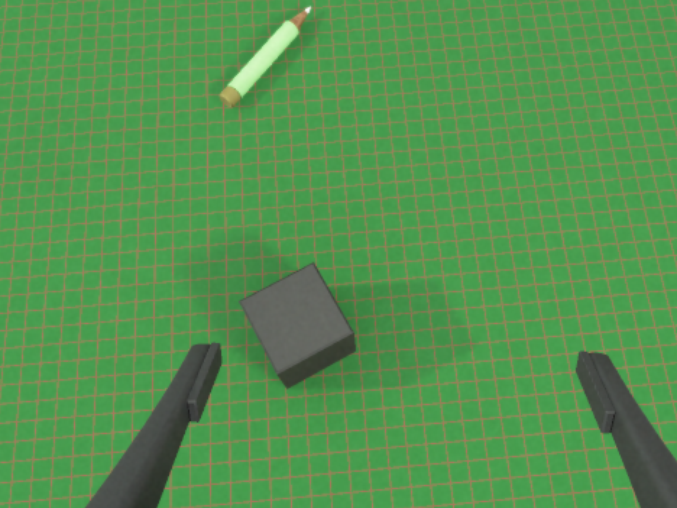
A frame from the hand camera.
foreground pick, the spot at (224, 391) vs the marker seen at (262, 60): the spot at (224, 391)
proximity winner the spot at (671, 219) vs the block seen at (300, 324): the block seen at (300, 324)
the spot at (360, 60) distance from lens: 46 cm
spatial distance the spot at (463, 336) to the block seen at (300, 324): 10 cm
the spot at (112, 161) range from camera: 44 cm
